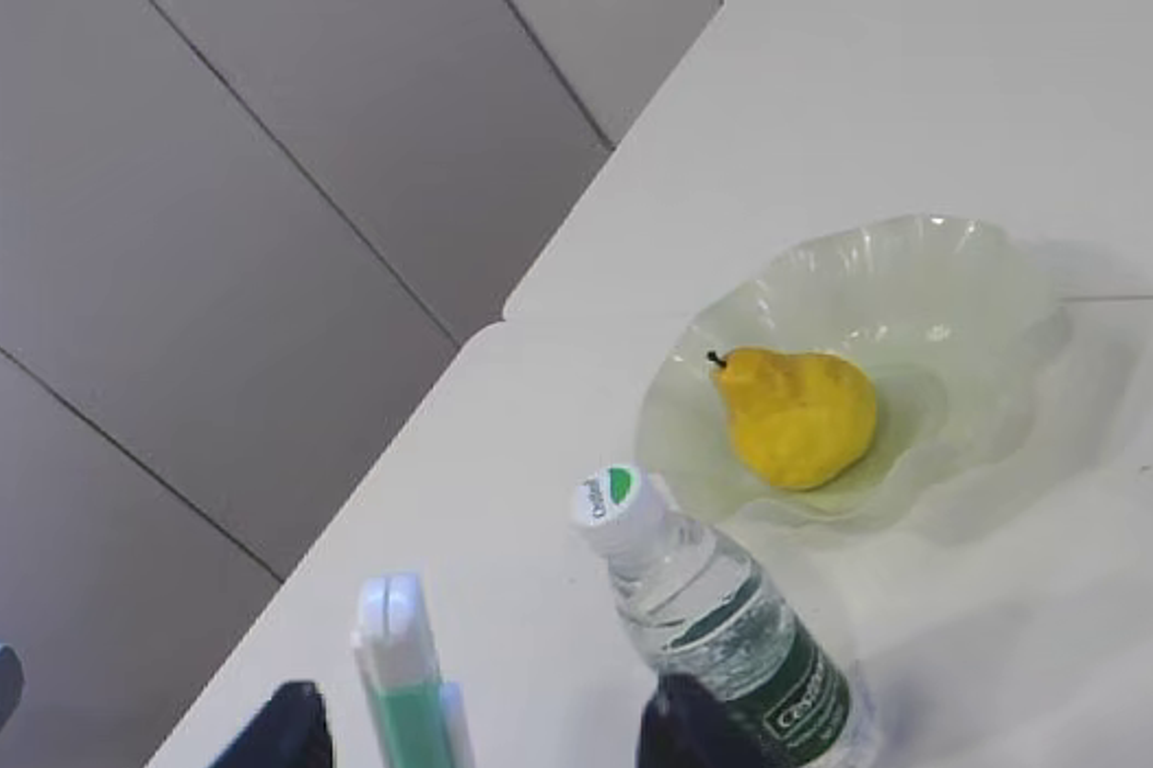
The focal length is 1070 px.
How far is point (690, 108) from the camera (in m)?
1.00
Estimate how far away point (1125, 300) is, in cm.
54.1
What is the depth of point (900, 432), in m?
0.57
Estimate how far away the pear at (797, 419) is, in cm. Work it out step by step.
Real size ~ 7.6 cm
Edges: (727, 419), (878, 419)
Apparent size = 878 - 727 = 151 px
Depth = focal length * real size / apparent size = 1070 * 7.6 / 151 = 53.9 cm
